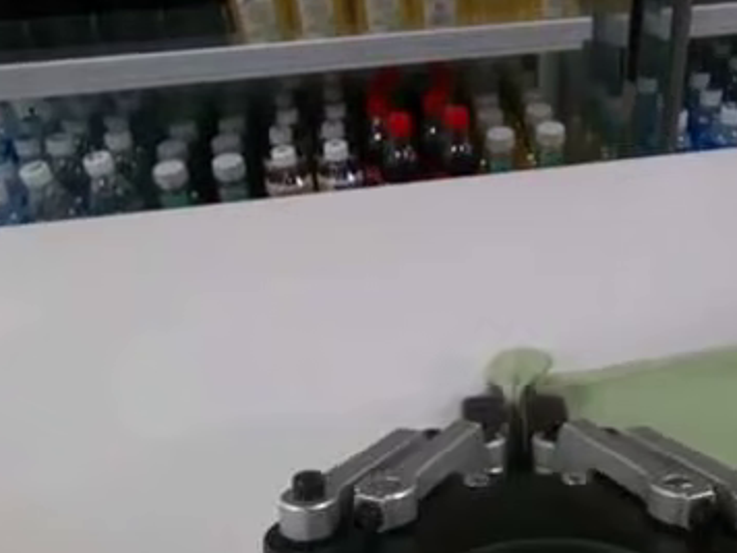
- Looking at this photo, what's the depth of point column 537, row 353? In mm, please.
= 244
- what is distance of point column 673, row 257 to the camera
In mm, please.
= 281
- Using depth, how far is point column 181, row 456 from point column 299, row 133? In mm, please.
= 789
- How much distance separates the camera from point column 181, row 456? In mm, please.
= 229
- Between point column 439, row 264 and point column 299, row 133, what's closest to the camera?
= point column 439, row 264
